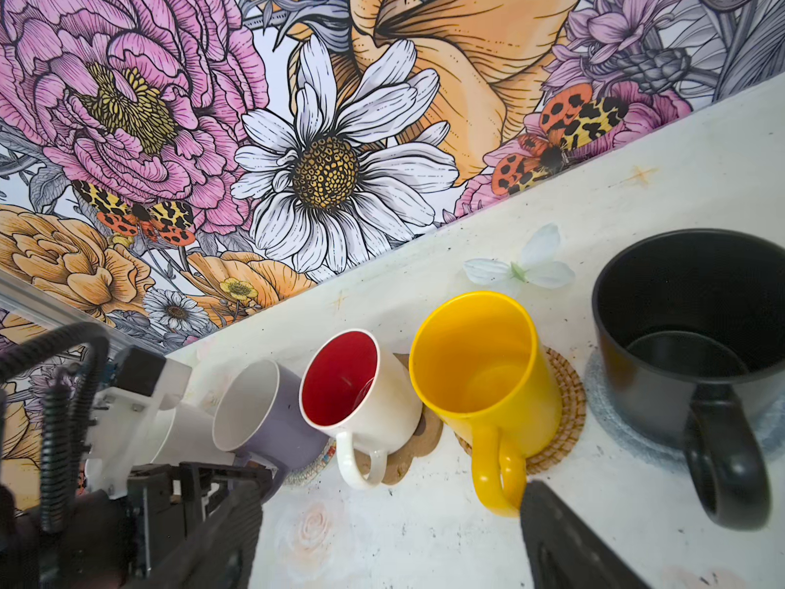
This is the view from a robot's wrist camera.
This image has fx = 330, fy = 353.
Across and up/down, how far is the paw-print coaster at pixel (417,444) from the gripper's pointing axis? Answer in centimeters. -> Right 2.7 cm and down 14.4 cm.
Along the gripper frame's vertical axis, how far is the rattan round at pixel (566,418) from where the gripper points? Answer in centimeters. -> Down 8.8 cm.
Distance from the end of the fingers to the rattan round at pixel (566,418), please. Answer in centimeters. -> Around 20.1 cm.
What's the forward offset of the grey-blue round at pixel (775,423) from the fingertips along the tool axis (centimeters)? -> Around 7.8 cm.
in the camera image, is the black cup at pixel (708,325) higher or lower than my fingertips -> Higher.
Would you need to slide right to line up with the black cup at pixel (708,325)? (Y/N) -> Y.
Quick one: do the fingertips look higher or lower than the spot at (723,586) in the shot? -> Higher.
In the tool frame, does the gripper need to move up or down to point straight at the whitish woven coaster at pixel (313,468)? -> Down.
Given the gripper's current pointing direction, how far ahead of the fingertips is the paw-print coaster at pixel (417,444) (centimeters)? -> Around 15.2 cm.
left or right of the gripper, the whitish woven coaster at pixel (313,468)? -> Left.
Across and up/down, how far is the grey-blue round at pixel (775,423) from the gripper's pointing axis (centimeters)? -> Right 22.3 cm and down 5.0 cm.
